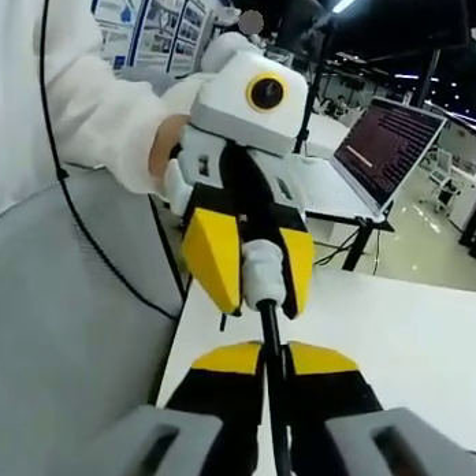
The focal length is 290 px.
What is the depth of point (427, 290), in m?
0.652
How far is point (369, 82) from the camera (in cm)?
443.3
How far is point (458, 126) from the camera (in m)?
4.852
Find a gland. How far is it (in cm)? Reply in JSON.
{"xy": [263, 272], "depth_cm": 12.2}
